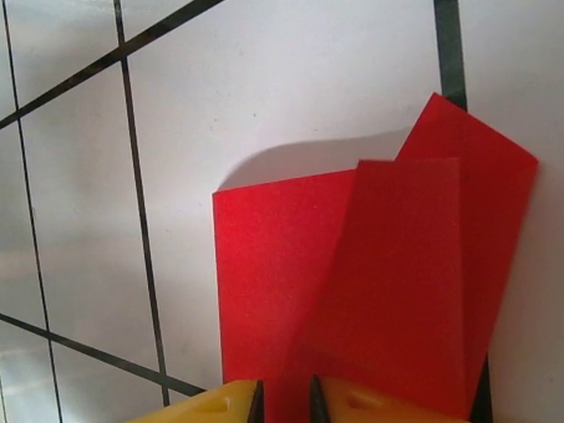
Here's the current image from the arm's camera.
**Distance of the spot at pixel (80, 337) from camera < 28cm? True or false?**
True.

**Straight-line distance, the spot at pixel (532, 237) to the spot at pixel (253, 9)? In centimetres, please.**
Just about 7cm.

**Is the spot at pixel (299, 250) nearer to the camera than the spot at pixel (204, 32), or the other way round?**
The spot at pixel (299, 250) is closer.

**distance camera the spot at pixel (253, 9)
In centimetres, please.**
10cm.

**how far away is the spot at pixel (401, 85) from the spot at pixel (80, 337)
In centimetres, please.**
That's roughly 17cm.

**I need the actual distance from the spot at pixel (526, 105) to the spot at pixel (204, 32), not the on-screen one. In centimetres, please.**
That's roughly 8cm.

